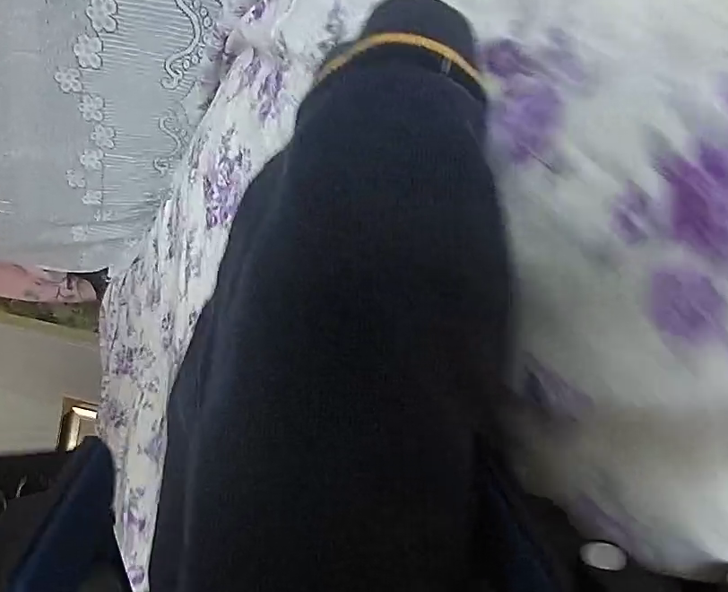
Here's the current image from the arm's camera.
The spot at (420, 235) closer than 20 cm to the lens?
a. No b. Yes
b. Yes
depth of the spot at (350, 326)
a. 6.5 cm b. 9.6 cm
b. 9.6 cm
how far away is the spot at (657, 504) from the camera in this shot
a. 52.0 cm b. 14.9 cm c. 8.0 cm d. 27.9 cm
c. 8.0 cm
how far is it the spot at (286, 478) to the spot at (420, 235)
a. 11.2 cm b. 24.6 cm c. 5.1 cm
c. 5.1 cm
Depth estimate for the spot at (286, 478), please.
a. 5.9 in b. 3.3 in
b. 3.3 in
